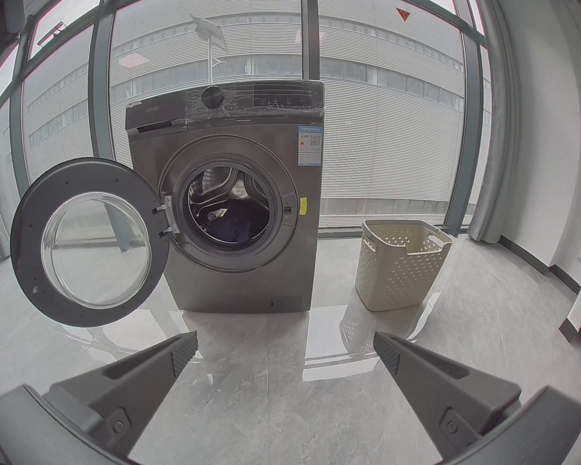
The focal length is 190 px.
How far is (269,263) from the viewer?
0.65 meters

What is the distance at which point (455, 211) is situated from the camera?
1.49m

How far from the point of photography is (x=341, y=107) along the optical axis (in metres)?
1.09

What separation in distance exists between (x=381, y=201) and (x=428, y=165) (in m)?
0.54

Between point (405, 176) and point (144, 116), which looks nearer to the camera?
point (144, 116)

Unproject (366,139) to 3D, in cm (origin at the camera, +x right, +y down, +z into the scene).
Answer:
(53.4, -65.0, 121.3)

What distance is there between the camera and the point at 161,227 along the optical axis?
0.51 metres

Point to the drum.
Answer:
(233, 210)

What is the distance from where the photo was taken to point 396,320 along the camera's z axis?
0.73 m

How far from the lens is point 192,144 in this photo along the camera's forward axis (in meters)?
0.47

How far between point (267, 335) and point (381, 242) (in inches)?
21.90

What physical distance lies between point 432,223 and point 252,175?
1.86 meters

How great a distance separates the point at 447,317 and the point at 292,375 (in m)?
0.77

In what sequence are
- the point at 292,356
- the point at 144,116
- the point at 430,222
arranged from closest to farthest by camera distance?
the point at 144,116 < the point at 292,356 < the point at 430,222

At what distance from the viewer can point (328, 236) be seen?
1.44m

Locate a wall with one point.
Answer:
[557,148]

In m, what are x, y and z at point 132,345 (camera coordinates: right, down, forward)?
(-0.636, 0.456, 0.543)

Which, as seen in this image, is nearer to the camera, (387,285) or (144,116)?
(144,116)

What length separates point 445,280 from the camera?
95.3 cm
